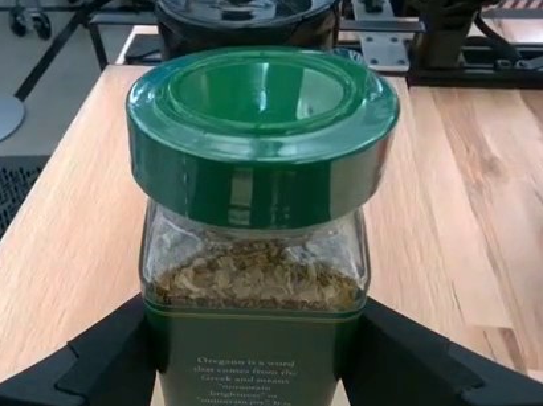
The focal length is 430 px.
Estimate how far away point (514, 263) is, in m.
0.349
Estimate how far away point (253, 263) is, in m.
0.072
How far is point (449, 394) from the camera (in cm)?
6.0
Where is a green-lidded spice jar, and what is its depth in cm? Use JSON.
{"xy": [276, 221], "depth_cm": 6.1}
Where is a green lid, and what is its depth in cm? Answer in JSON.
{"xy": [307, 142], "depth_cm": 5.8}
